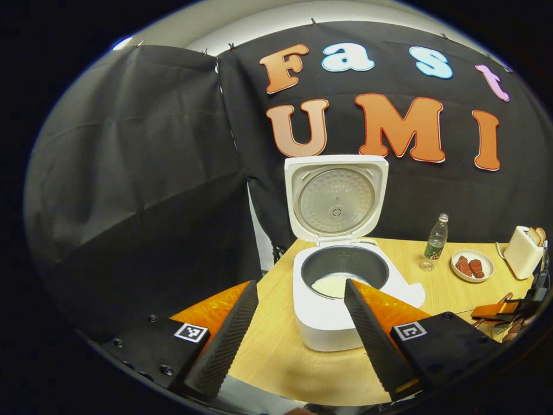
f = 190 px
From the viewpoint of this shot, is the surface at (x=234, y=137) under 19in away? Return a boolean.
false
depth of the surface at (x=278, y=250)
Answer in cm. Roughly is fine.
130cm
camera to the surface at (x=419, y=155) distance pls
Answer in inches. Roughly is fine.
20in
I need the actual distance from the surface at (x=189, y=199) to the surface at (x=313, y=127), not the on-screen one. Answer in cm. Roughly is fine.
63cm
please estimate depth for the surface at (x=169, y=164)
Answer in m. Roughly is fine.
0.62m
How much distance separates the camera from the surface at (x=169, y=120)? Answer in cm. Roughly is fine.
60cm
